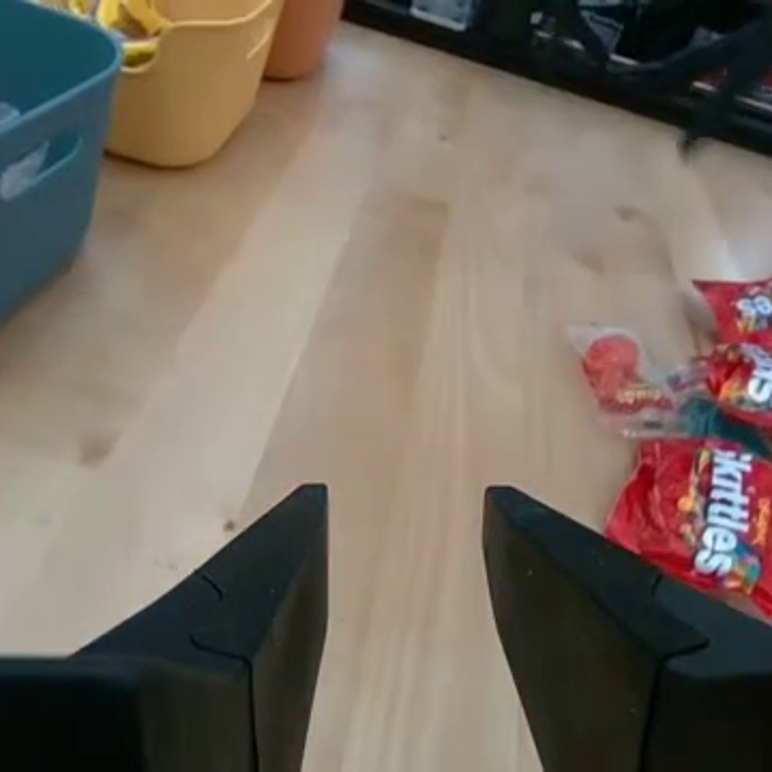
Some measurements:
Could you tell me the side and height adjustment to line the gripper up with the red candy packet seen at <719, 515>? Answer in a sentence.

For the TCP to aim directly at the red candy packet seen at <719, 515>, the required in-plane correction is 11.5 cm to the right and 6.6 cm down.

How far across, left or right, is the yellow bin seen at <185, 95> from the jaws? Answer in a sentence.

Taken left-right from the claw, the yellow bin is located 9.2 cm to the left.

Would moving the gripper 40 cm in its pointing direction leave it still before the yellow bin?

No.

What's the along-axis gap between the gripper tips and the red candy packet seen at <719, 515>? Answer in a sentence.

The red candy packet seen at <719, 515> lies ahead of the gripper tips, along the gripper axis, by 11.3 cm.

Determine the vertical component, in the gripper camera image, of the yellow bin's offset from the gripper's pointing line. Answer in a sentence.

In the wrist camera image, the vertical offset of the yellow bin from the gripper's pointing line is 7.6 cm up.

